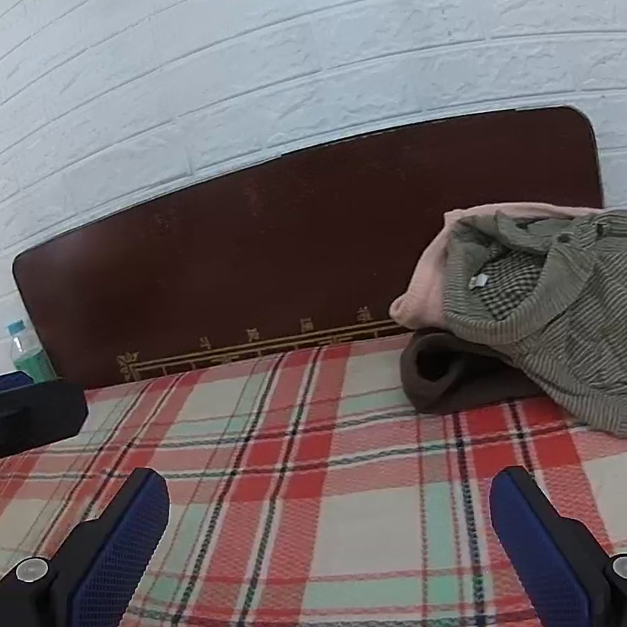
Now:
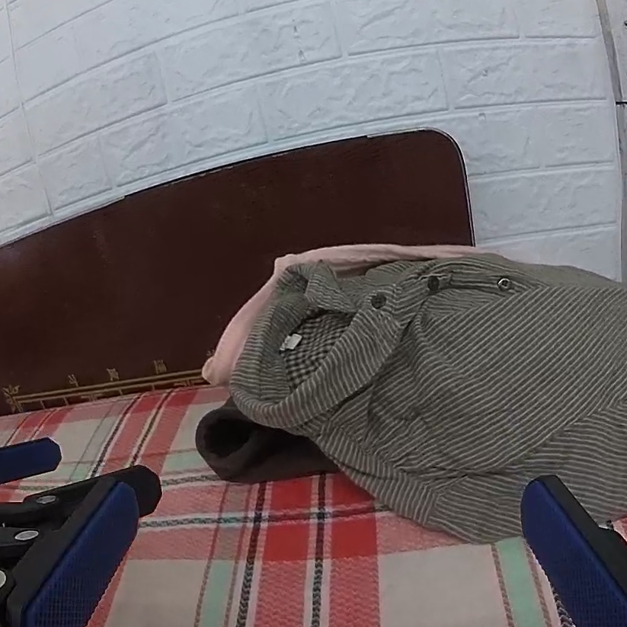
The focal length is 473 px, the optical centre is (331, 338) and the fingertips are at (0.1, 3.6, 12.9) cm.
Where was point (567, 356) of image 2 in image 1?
out of view
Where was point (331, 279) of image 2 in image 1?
[514, 225]
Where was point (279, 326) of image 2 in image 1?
[469, 266]
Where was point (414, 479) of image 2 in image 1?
[603, 394]
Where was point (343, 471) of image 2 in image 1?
[543, 391]
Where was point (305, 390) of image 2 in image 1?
[524, 308]
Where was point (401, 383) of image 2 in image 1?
[589, 309]
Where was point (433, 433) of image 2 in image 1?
[616, 352]
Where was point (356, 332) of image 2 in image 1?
[556, 262]
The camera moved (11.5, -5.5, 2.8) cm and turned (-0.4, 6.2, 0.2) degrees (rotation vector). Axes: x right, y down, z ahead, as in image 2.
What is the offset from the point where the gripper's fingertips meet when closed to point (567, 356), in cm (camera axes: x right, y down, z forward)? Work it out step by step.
Match in image 1: out of view, so can't triangulate
Depth by eye ≈ 28.6 cm
Right of the camera ≈ 15.7 cm
Down from the camera ≈ 1.1 cm
Offset = (right, down, depth) - fingertips = (15.7, 1.1, 28.6) - (0.1, 3.6, 12.9) = (15.6, -2.5, 15.7) cm
Would closing now pinch that exact spot? no
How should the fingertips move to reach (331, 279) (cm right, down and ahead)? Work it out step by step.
Match in image 1: (514, 225)
Lens distortion: too large to triangulate
Depth by eye ≈ 37.1 cm
Right of the camera = (x - centre x) · depth / focal length = (331 - 331) · 37.1 / 473 = 0.0 cm
Down from the camera = (y - centre y) · depth / focal length = (279 - 338) · 37.1 / 473 = -4.6 cm
Offset = (right, down, depth) - fingertips = (0.0, -4.6, 37.1) - (0.1, 3.6, 12.9) = (-0.1, -8.2, 24.2) cm
Would closing now pinch that exact spot? no
